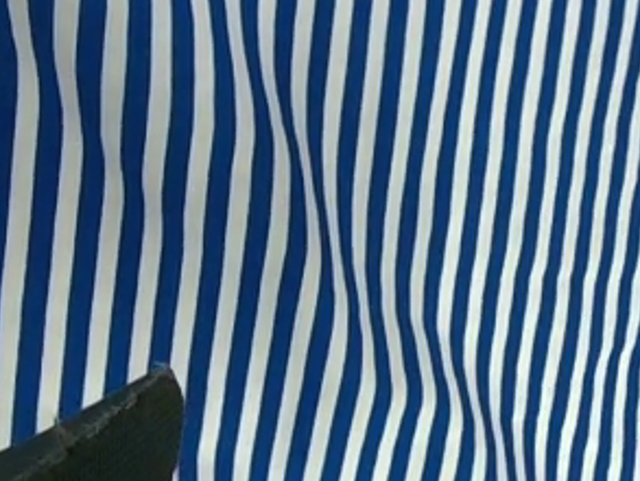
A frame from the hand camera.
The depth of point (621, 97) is 24.3 centimetres.
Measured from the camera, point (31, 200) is 20.3 centimetres away.
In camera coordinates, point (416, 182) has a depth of 22.9 centimetres.
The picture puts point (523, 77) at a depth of 23.4 centimetres.
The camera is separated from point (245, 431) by 22.6 centimetres.
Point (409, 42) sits 22.2 centimetres from the camera.
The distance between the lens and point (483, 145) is 23.3 centimetres.
